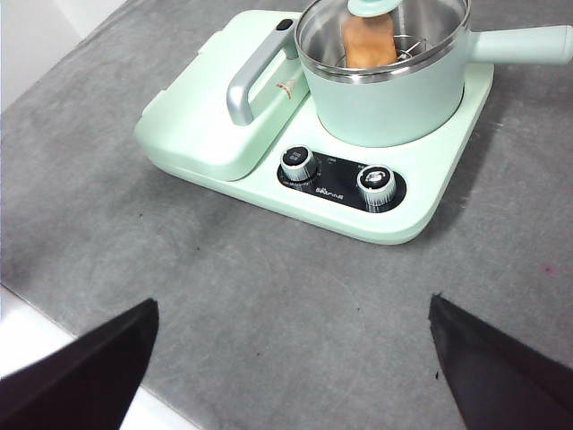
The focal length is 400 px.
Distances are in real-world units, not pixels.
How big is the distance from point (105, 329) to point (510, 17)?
2.050ft

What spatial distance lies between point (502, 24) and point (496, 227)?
1.044 feet

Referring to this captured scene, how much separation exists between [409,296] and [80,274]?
384 mm

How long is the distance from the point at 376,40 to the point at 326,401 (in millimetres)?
317

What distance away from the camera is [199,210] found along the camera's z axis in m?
0.498

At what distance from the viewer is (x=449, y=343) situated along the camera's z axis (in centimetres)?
10.7

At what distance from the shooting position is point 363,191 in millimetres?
356

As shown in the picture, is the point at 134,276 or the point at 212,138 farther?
the point at 134,276

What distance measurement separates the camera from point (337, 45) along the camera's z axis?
40.2cm

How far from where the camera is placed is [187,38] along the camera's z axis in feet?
2.476

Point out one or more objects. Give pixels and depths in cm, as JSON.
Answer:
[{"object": "orange-brown potato", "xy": [367, 40], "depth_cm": 36.8}]

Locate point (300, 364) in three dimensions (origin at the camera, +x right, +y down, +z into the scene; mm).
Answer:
(6, 134, 359)

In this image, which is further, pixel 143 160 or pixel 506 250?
pixel 143 160

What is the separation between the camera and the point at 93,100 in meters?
0.717

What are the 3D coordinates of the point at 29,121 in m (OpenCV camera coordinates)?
(-0.484, -0.169, 0.740)

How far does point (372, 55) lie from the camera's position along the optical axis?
36.7cm

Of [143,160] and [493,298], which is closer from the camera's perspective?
[493,298]

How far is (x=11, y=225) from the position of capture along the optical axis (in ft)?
1.910
